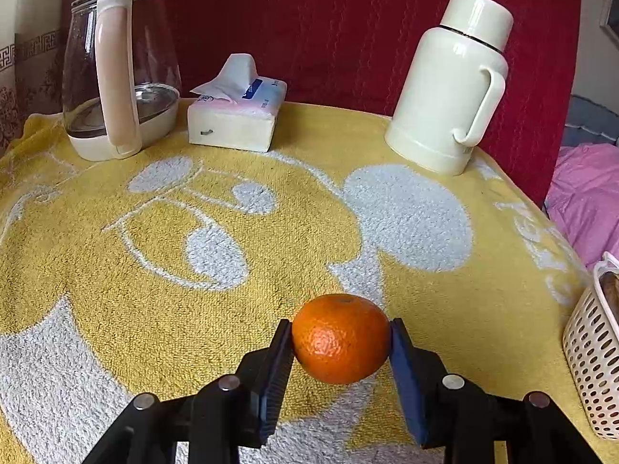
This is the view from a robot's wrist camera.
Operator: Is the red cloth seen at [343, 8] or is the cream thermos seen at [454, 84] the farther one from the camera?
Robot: red cloth
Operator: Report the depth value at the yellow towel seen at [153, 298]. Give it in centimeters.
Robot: 15.0
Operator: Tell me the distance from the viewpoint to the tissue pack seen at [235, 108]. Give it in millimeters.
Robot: 254
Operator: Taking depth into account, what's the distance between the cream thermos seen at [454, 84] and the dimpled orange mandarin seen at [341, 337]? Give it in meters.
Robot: 0.315
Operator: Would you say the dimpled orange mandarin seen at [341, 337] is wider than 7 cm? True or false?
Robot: false
